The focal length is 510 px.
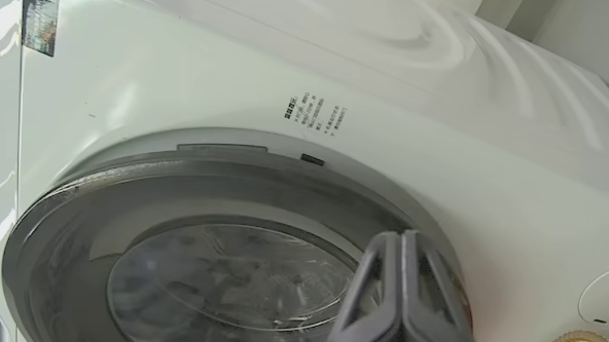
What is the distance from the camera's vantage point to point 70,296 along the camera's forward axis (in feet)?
1.767

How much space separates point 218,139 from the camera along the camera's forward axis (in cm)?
42.6

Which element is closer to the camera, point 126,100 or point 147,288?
point 126,100

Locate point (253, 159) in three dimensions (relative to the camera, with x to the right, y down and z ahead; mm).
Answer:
(-39, -9, 405)

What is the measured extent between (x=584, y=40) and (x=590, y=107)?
0.409 metres

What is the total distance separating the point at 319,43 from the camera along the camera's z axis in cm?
43.6

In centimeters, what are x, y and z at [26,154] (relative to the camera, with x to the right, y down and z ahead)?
(-24.3, -1.5, 48.3)

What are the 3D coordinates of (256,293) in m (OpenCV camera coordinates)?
(-0.053, 0.135, 0.580)

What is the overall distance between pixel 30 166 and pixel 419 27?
416 mm

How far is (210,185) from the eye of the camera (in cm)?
42.0

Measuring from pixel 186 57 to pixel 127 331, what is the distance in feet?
1.147

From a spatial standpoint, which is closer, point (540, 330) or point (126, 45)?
point (126, 45)

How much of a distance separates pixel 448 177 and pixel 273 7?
0.714 ft

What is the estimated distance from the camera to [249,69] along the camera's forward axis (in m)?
0.404

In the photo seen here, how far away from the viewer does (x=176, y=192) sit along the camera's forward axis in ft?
1.432

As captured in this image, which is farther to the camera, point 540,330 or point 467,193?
point 540,330

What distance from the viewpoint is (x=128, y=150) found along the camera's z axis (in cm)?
44.9

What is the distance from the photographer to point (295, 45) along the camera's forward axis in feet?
1.366

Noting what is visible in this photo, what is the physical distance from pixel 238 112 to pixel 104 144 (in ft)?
0.401

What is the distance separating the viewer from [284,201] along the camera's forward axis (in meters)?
0.423

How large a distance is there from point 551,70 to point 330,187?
0.423 metres
